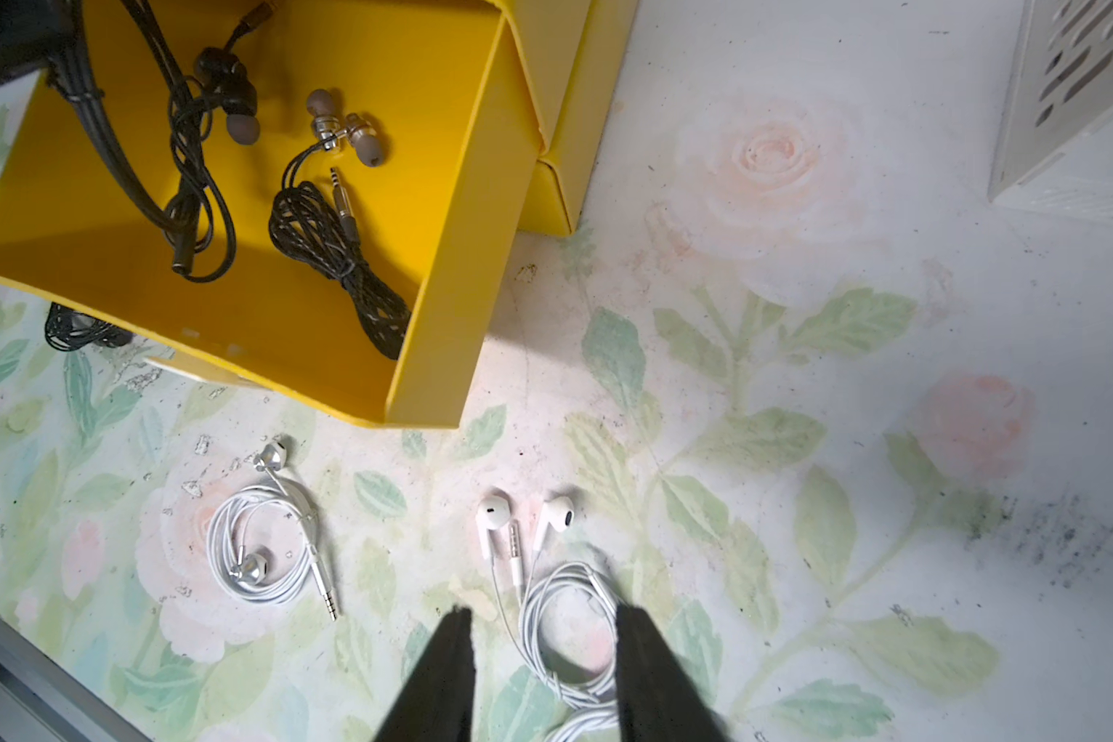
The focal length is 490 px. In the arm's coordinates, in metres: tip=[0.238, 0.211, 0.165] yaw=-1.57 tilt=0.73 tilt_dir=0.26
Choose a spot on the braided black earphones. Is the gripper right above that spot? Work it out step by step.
Braided black earphones: pixel (341, 253)
Going straight down, the gripper lands at: (604, 538)
Offset right in the image ≈ -0.093 m
Offset up in the image ≈ 0.107 m
Image right, in the arm's axes = (cos(yaw), sin(yaw)) = (cos(-1.57), sin(-1.57)) = (0.001, -1.000)
Image up, in the arm's axes = (-sin(yaw), cos(yaw)) = (1.000, 0.001)
Move = offset right · image right + offset up · image up = -0.093 · (0.001, -1.000) + 0.107 · (1.000, 0.001) = (0.107, 0.093) m
New position = tip + move = (0.238, 0.211) + (0.107, 0.093) = (0.345, 0.304) m
Distance to move = √(0.107² + 0.093²) = 0.142 m
Lined up (within 0.02 m)? 0.142 ≥ 0.02, so no
